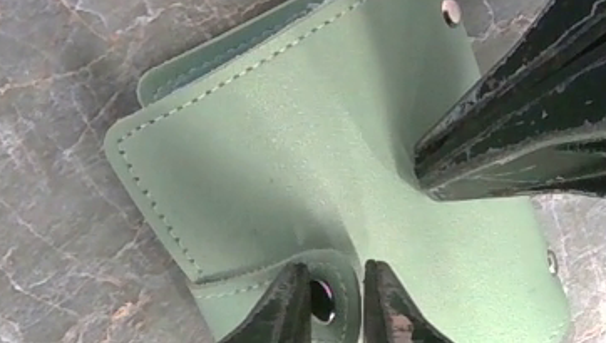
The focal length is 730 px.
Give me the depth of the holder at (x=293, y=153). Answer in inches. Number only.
5.7
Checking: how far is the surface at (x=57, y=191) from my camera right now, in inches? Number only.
6.2
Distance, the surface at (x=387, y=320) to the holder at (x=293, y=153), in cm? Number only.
4.9
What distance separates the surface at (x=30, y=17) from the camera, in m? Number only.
0.149
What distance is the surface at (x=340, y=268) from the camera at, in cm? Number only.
14.9
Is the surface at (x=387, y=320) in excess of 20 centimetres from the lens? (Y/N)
N.
